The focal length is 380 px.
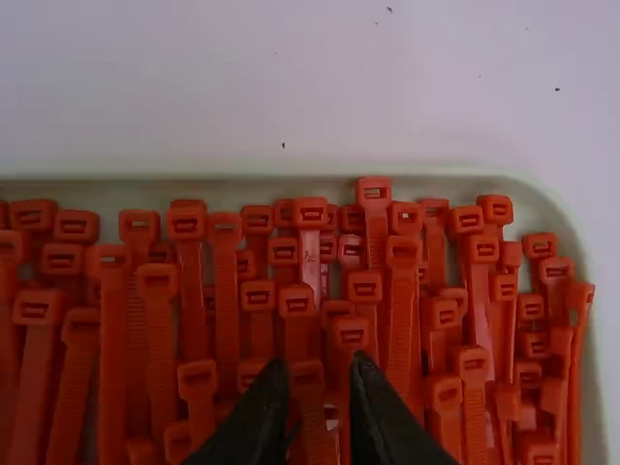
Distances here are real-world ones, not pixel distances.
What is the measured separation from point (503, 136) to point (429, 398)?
9.4 cm

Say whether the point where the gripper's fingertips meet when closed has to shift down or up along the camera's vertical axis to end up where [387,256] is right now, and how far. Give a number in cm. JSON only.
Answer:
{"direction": "up", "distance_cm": 2.9}

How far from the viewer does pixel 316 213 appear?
0.328 ft

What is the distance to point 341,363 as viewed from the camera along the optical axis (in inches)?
3.85

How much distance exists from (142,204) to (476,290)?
9.7cm

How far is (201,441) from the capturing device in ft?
0.297

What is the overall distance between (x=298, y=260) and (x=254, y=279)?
0.51 inches

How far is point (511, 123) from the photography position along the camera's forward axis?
13.6 cm

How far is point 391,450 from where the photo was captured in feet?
0.186

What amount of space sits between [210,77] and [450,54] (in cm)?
8.4

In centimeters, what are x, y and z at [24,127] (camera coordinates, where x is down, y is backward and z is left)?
(-3.0, -10.1, 8.0)

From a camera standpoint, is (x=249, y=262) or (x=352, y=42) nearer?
(x=249, y=262)

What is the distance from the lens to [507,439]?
4.18 inches

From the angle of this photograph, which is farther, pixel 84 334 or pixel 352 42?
pixel 352 42

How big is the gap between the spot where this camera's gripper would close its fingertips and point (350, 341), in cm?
1.1

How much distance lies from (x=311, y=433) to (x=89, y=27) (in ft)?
0.420

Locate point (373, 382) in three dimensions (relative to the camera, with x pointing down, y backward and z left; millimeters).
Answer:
(29, -76, -11)

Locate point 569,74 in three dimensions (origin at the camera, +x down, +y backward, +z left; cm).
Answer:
(-6.3, -14.4, -9.7)

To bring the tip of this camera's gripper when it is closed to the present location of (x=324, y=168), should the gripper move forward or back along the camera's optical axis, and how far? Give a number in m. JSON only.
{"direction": "forward", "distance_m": 0.024}

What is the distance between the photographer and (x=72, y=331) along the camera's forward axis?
8.9cm

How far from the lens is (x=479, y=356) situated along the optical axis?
10.3 centimetres

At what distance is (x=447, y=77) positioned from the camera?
0.133 m

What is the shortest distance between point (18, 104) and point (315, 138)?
83mm

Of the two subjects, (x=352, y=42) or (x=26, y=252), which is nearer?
(x=26, y=252)

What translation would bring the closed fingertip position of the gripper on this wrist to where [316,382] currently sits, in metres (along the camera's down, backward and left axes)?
(0.003, -0.001, 0.001)
